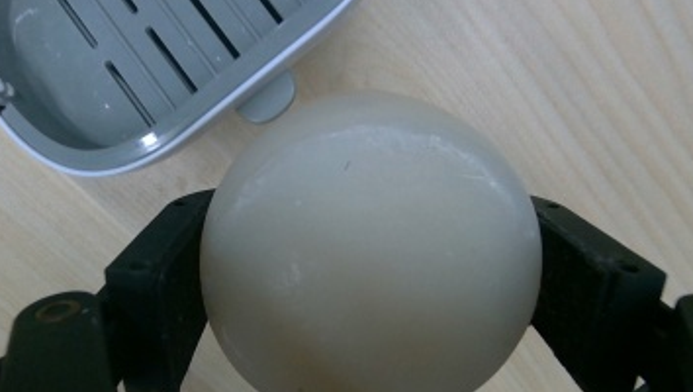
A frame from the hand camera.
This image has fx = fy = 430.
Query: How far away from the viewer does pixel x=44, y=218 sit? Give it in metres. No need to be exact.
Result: 0.17 m.
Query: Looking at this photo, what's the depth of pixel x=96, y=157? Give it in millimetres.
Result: 110 mm.
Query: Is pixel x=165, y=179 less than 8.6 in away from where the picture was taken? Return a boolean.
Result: True
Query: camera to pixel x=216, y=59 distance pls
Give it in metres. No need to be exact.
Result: 0.13 m.
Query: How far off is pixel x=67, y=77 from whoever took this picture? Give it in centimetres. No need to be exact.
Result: 13 cm.
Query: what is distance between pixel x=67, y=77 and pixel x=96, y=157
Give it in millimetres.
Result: 39 mm.
